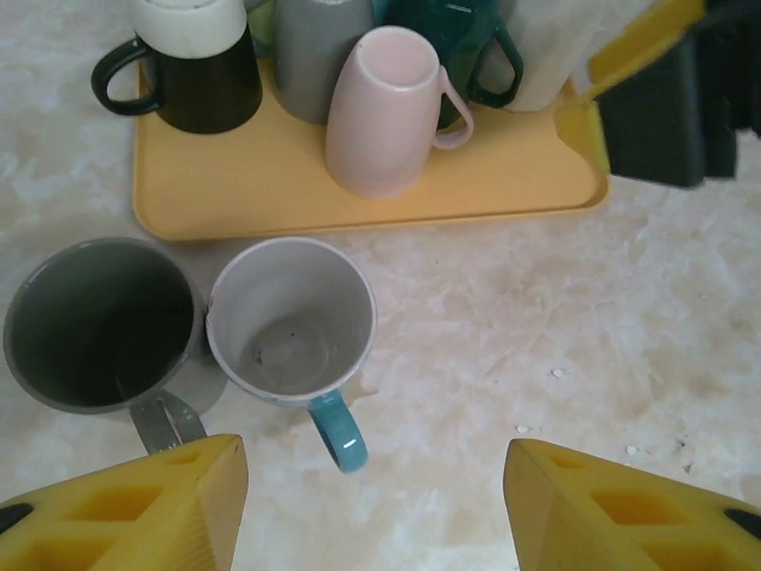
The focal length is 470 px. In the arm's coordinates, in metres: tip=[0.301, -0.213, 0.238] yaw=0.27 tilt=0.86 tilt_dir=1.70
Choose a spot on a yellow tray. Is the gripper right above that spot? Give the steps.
Yellow tray: pixel (238, 202)
Going straight down, the gripper lands at: (316, 475)
Offset right in the picture: about -0.070 m
Offset up in the picture: about 0.190 m
Picture right, in the arm's axes = (cos(yaw), sin(yaw)) = (cos(0.27), sin(0.27)) = (0.964, 0.267)
Picture up, in the arm's axes = (-sin(yaw), cos(yaw)) = (-0.267, 0.964)
Move = offset right * picture right + offset up * picture up = -0.070 * (0.964, 0.267) + 0.190 * (-0.267, 0.964) = (-0.118, 0.164) m
Target = tip + move = (0.301, -0.213) + (-0.118, 0.164) = (0.183, -0.049) m
Distance to move = sqrt((-0.118)^2 + 0.164^2) = 0.202 m
Lined up (within 0.02 m)? 0.202 >= 0.02, so no
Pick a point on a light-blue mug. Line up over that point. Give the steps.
Light-blue mug: pixel (291, 319)
Going straight down, the gripper lands at: (316, 475)
Offset right in the picture: about -0.023 m
Offset up in the picture: about 0.097 m
Picture right, in the arm's axes = (cos(yaw), sin(yaw)) = (cos(0.27), sin(0.27)) = (0.964, 0.267)
Picture up, in the arm's axes = (-sin(yaw), cos(yaw)) = (-0.267, 0.964)
Move = offset right * picture right + offset up * picture up = -0.023 * (0.964, 0.267) + 0.097 * (-0.267, 0.964) = (-0.048, 0.087) m
Target = tip + move = (0.301, -0.213) + (-0.048, 0.087) = (0.253, -0.126) m
Distance to move = sqrt((-0.048)^2 + 0.087^2) = 0.099 m
Lined up already (within 0.02 m)? 0.099 >= 0.02, so no
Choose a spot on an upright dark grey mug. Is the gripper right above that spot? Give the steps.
Upright dark grey mug: pixel (101, 324)
Going straight down, the gripper lands at: (316, 475)
Offset right in the picture: about -0.126 m
Offset up in the picture: about 0.075 m
Picture right, in the arm's axes = (cos(yaw), sin(yaw)) = (cos(0.27), sin(0.27)) = (0.964, 0.267)
Picture up, in the arm's axes = (-sin(yaw), cos(yaw)) = (-0.267, 0.964)
Move = offset right * picture right + offset up * picture up = -0.126 * (0.964, 0.267) + 0.075 * (-0.267, 0.964) = (-0.141, 0.039) m
Target = tip + move = (0.301, -0.213) + (-0.141, 0.039) = (0.160, -0.174) m
Distance to move = sqrt((-0.141)^2 + 0.039^2) = 0.146 m
Lined up (within 0.02 m)? 0.146 >= 0.02, so no
